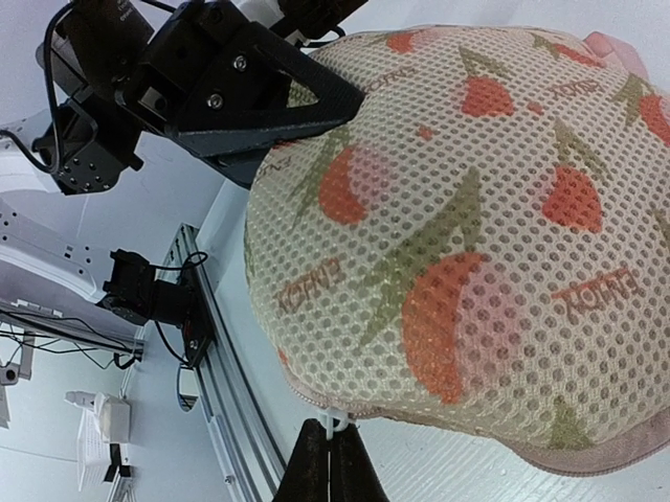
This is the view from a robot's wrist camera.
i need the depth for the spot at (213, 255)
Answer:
56.2 centimeters
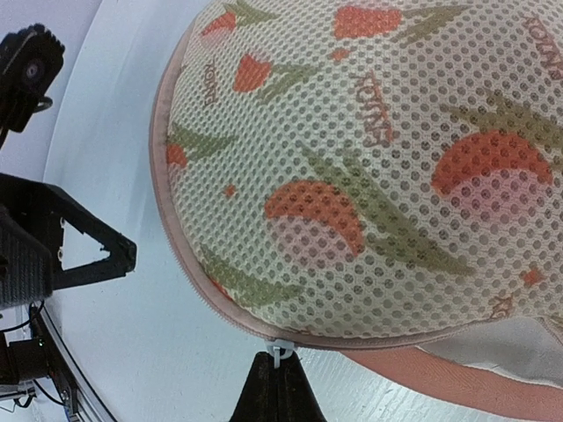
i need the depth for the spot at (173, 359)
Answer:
20.2 centimeters
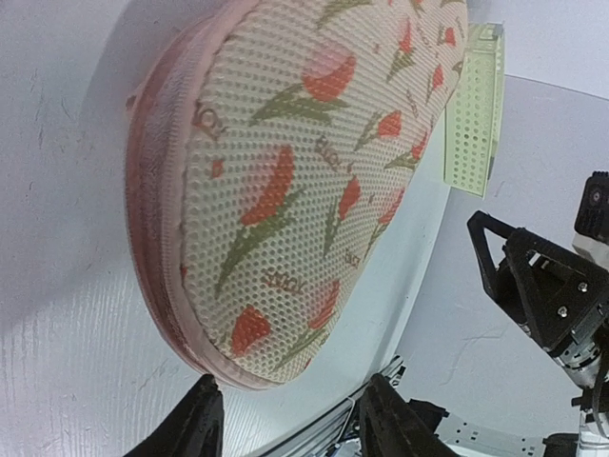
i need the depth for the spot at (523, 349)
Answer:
55.2 centimeters
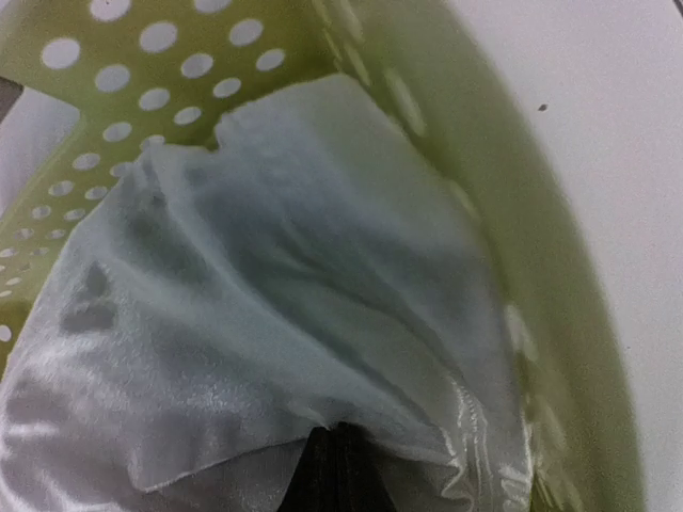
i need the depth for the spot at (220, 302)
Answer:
10.8 centimeters
